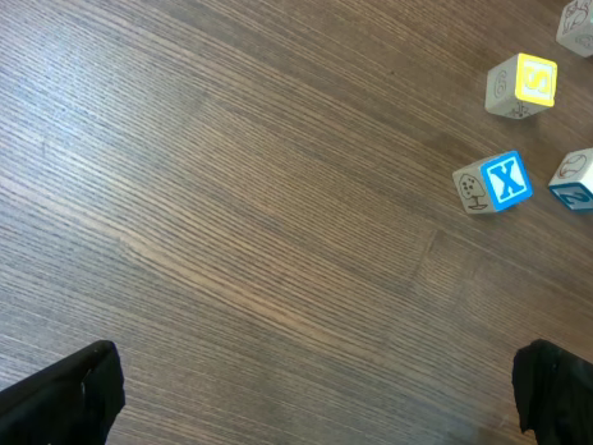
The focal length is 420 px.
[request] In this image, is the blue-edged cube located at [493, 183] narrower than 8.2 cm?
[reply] yes
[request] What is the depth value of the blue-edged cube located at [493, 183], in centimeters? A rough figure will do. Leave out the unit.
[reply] 25
